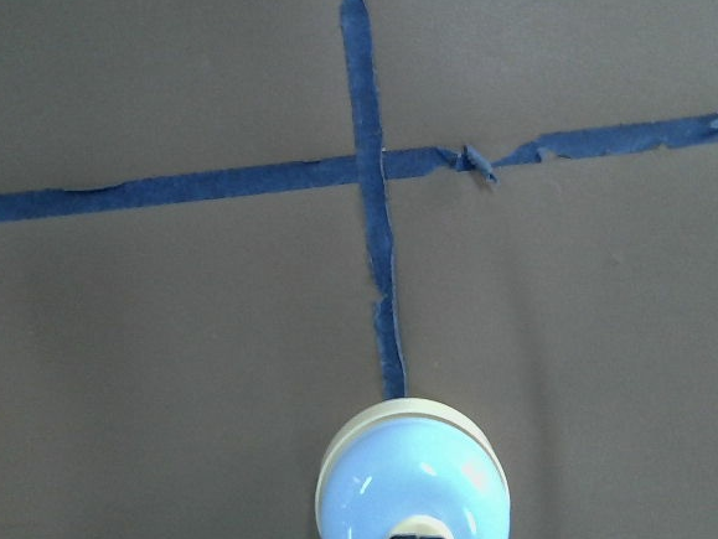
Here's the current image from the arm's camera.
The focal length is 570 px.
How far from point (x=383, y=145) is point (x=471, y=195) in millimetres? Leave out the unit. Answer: 35
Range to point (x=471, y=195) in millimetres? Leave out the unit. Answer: 200
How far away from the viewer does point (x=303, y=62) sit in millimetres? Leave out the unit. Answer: 201
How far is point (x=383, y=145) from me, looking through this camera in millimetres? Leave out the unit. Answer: 201
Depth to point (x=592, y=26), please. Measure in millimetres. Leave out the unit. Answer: 198
